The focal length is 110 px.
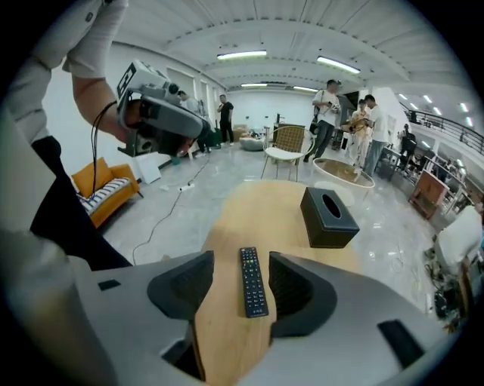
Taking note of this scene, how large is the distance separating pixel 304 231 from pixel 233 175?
1.496 metres

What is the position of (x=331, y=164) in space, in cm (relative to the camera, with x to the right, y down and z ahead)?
(95.0, -33.4, 103.4)

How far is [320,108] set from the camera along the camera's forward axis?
1.641 metres

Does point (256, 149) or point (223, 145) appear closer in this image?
point (256, 149)

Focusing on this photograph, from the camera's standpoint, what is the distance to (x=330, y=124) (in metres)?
1.720

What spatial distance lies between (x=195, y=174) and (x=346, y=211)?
6.230ft

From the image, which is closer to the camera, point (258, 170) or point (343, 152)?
point (258, 170)

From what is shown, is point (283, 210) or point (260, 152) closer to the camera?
point (283, 210)

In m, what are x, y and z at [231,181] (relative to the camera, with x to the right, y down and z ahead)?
(-0.180, -0.187, 1.587)

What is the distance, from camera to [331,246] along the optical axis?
28.6 cm

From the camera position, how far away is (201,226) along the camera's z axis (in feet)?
3.108

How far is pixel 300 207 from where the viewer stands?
454 mm

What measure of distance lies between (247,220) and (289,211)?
0.177 metres

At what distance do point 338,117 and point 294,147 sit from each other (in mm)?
4757

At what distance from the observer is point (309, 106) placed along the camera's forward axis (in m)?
3.655

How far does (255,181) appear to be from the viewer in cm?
66.1

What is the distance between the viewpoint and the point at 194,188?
1.426m
